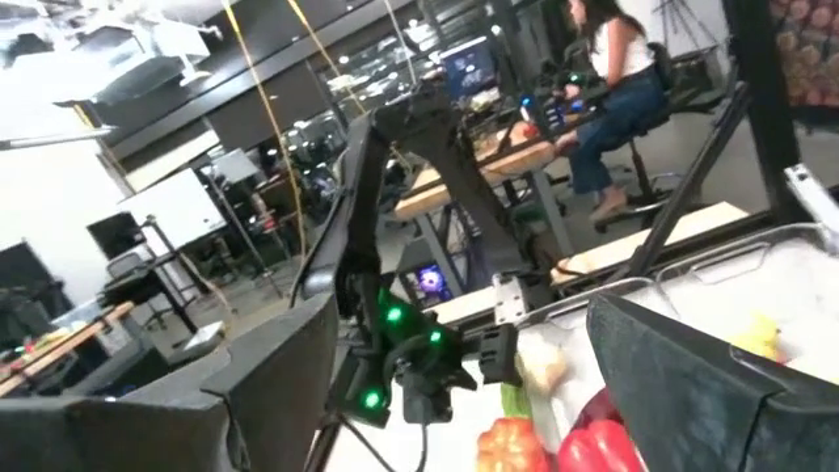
the red pepper at (511, 452) left or right of hand = right
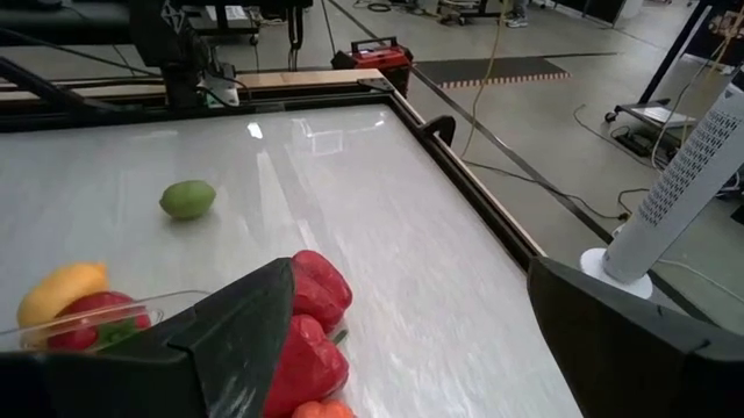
the red pepper at (310, 375) left or right of hand = left
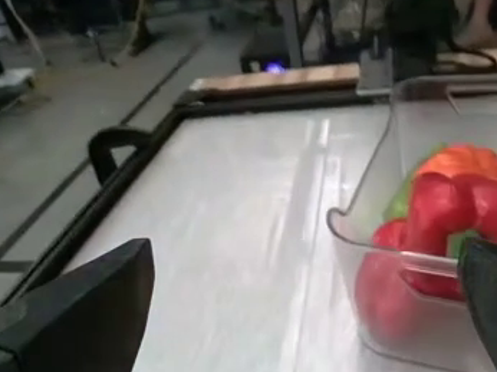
the orange bumpy veggie left or right of hand = right
